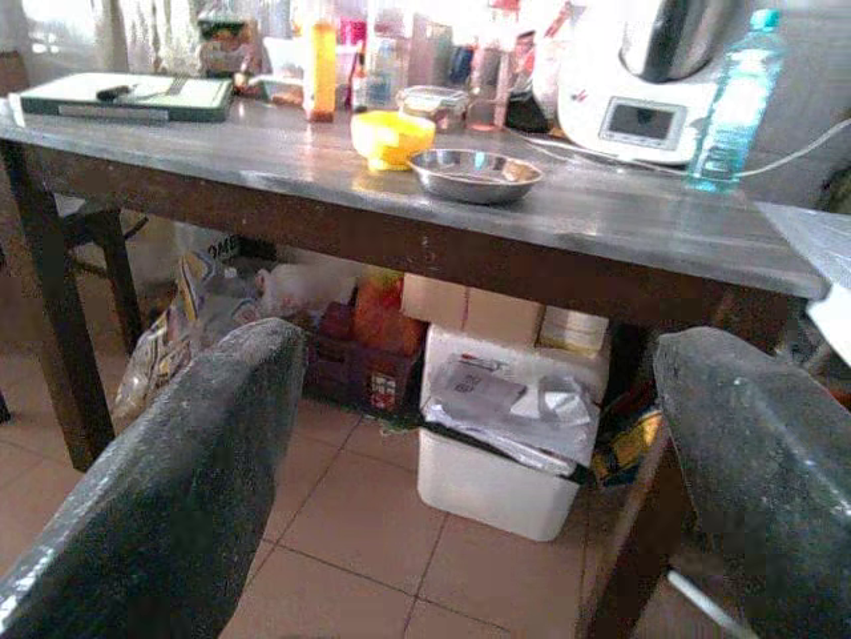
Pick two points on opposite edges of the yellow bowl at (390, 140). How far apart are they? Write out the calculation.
Physical size: about 10.1 cm
Edges: (353, 140), (432, 140)
Size in pixels = 432 - 353 = 79 px
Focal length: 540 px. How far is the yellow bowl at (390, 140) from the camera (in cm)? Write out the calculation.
Depth = focal length * physical size / size in pixels = 540 * 10.1 / 79 = 69.0 cm
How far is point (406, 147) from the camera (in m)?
0.65
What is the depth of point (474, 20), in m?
1.12
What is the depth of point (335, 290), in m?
1.39
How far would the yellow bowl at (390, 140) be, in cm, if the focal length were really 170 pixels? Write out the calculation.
Depth = focal length * physical size / size in pixels = 170 * 10.1 / 79 = 21.7 cm
